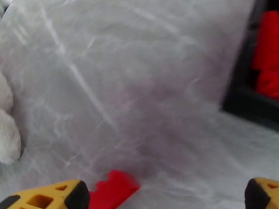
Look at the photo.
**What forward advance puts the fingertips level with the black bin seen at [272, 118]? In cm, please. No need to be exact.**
Around 7 centimeters

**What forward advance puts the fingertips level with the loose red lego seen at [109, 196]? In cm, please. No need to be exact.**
Around 3 centimeters

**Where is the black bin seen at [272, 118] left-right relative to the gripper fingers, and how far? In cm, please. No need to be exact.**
Right by 9 centimeters

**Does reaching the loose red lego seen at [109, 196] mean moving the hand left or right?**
Left

